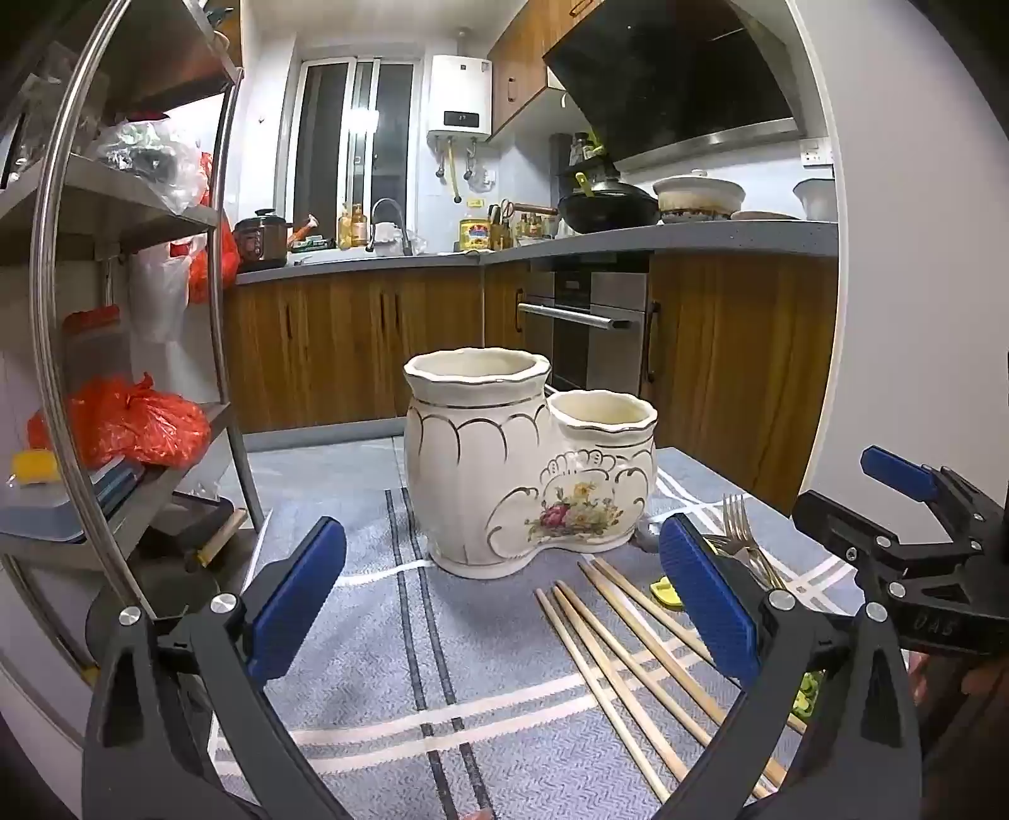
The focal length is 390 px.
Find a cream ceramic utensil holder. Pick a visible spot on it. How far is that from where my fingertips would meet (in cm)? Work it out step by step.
Where the fingertips would meet: at (498, 515), depth: about 13.1 cm
Cream ceramic utensil holder: at (523, 467), depth: about 20.5 cm
Ahead = object depth - fingertip depth = 20.5 - 13.1 = 7.4 cm
Right of the fingertips: about 1.3 cm
Down from the fingertips: about -0.7 cm
Distance = sqrt(ahead^2 + right^2 + down^2) = sqrt(7.4^2 + 1.3^2 + (-0.7)^2) = 7.5 cm
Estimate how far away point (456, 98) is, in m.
1.581
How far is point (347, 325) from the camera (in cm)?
148.4
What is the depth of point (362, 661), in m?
0.164
